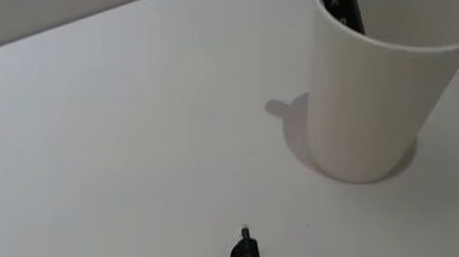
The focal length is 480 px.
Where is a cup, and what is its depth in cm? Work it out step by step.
Pixel: (380, 80)
Edges: (315, 20), (436, 100)
Size in pixels = √((436 - 315)² + (100 - 20)²) = 145 px
True size ≈ 7.5 cm
Depth = focal length × true size / size in pixels = 480 × 7.5 / 145 = 24.8 cm
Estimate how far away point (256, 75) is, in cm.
36.6
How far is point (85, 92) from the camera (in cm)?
34.4
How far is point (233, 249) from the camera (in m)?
0.262
